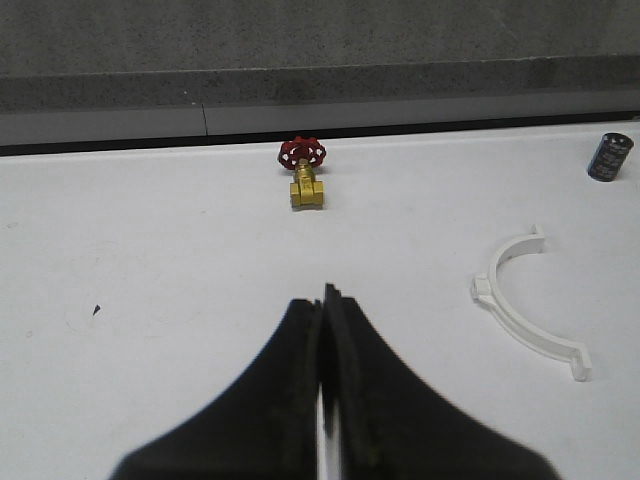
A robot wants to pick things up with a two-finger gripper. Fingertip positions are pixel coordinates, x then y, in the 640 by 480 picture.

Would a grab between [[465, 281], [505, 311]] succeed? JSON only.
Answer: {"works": false, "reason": "finger_hits_object"}

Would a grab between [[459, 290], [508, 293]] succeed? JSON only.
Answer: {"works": true}

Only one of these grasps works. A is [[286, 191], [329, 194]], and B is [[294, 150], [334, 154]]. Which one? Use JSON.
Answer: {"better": "A", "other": "slips"}

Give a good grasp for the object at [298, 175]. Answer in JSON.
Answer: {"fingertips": [[270, 157], [334, 165]]}

